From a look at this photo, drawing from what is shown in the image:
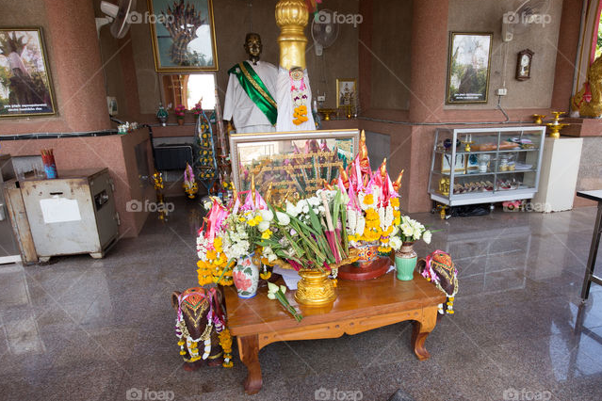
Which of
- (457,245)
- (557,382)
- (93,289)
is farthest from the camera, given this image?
(457,245)

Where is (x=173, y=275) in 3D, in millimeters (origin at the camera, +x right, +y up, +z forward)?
(-1279, -770, 4232)

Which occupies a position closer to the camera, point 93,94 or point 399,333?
point 399,333

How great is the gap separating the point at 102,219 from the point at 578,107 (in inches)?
279

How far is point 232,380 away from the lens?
2608mm

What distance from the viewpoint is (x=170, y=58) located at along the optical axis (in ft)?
25.9

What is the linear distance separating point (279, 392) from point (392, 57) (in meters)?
6.40

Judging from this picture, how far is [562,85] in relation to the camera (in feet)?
22.3

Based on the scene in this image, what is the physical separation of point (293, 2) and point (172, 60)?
4.99 meters

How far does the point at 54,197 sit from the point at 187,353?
273 cm

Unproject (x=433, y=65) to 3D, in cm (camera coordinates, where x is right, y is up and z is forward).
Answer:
(192, 193, 603)

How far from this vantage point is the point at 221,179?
21.0 feet

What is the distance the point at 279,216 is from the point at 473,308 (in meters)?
2.04

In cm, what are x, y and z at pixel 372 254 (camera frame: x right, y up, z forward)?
(49, -38, 280)

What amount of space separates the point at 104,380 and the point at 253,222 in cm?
147

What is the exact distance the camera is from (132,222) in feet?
18.0

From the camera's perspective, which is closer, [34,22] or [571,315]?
[571,315]

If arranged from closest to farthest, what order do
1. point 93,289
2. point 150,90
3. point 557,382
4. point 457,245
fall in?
point 557,382
point 93,289
point 457,245
point 150,90

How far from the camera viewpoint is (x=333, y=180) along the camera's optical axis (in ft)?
10.7

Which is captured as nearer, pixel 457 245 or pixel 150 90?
pixel 457 245

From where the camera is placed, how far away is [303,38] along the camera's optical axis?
12.7 ft

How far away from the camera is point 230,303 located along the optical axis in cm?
256

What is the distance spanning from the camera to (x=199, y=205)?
7.08 metres
